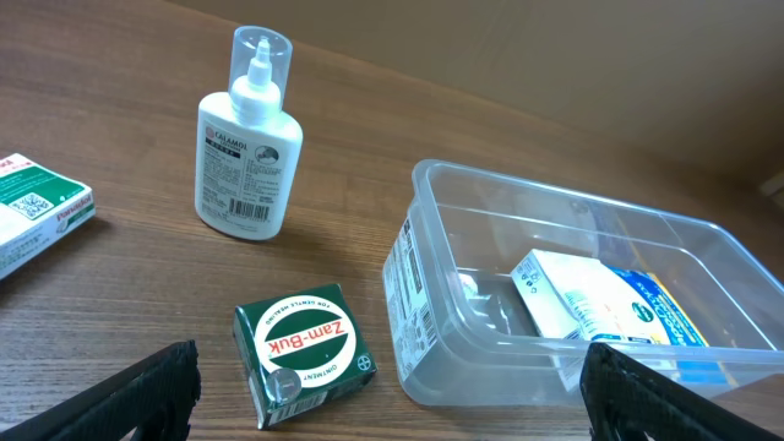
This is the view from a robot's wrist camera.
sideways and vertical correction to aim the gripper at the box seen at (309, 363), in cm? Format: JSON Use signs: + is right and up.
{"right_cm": -4.4, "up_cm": -8.8}
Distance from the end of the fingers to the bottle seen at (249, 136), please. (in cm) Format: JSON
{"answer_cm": 17.3}
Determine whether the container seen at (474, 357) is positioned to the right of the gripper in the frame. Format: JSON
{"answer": true}
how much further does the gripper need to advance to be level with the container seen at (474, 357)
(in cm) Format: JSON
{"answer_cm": 7.3}
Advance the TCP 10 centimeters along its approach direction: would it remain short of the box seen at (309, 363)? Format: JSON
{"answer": false}
